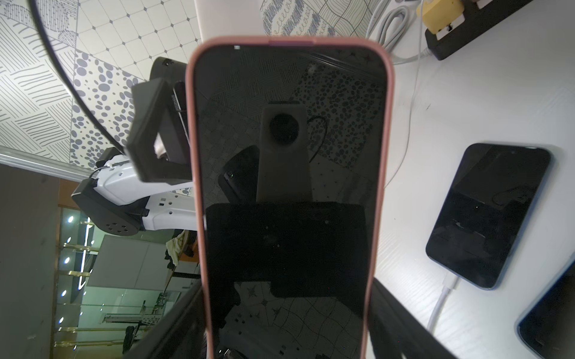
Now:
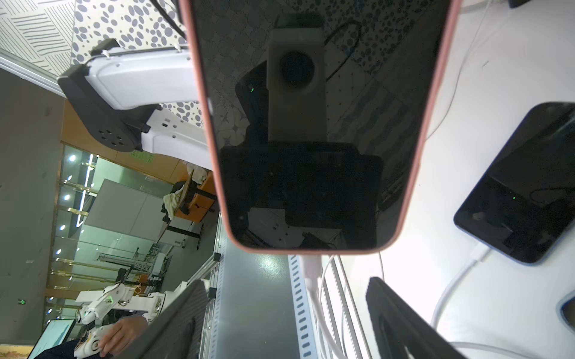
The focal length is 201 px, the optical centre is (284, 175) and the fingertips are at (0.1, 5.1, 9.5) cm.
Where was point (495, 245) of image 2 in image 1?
[461, 272]
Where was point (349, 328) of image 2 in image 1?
out of view
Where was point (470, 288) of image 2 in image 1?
[449, 316]
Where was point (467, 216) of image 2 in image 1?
[437, 243]
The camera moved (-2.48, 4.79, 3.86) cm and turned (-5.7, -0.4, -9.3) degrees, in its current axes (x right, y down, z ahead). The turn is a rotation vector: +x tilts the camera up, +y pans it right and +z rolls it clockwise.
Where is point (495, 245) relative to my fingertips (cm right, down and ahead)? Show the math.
In image 1: (461, 272)
Lens distortion: small
Corrected for the turn = (461, 272) rotated by (5.7, 0.4, 9.3) degrees = (439, 275)
Parallax in x = 439 - 495 = -56 px
Pixels from centre = 439 - 284 = 155 px
Depth = (focal length * move right - pixels from centre * move ahead) / parallax = (201 * (-2.48) - 155 * 3.86) / (-56) = (-498.48 - 598.3) / (-56) = -1096.78 / (-56) = 19.6 cm
Right of the camera ~ 20.6 cm
Down from the camera ~ 6.4 cm
From the fingertips = (right, down, depth) - fingertips = (20.6, 6.4, 19.6) - (0.1, 5.1, 9.5) = (20.5, 1.3, 10.1) cm
Between the fingers? no
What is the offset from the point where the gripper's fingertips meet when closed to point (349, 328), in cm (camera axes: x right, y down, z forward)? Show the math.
In image 1: out of view, so can't triangulate
Depth by eye ~ 28.7 cm
Right of the camera ~ 9.4 cm
Down from the camera ~ 20.3 cm
From the fingertips = (right, down, depth) - fingertips = (9.4, 20.3, 28.7) - (0.1, 5.1, 9.5) = (9.3, 15.2, 19.2) cm
Between the fingers? no
